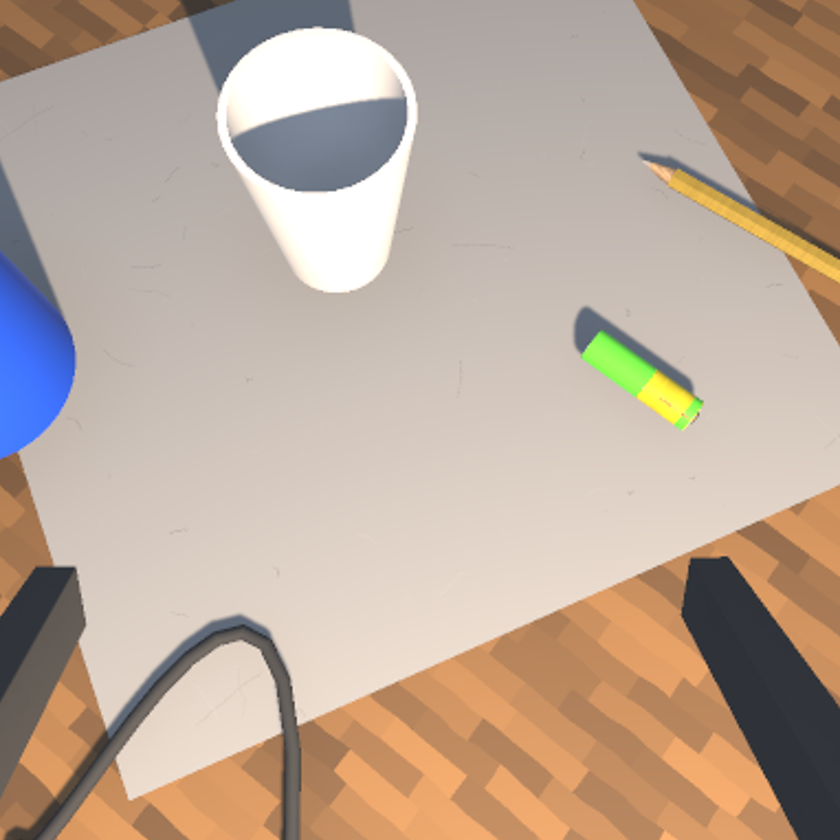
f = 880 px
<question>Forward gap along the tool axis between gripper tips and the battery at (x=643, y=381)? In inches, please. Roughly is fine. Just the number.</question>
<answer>8</answer>
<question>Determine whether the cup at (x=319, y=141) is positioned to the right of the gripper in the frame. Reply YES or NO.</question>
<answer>NO</answer>
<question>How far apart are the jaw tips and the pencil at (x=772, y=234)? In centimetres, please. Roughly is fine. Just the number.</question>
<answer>31</answer>
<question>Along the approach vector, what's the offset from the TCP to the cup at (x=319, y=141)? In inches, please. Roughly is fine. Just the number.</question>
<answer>10</answer>
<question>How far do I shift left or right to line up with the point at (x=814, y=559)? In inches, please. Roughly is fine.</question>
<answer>right 7</answer>
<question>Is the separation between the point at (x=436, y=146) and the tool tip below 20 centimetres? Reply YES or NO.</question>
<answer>NO</answer>
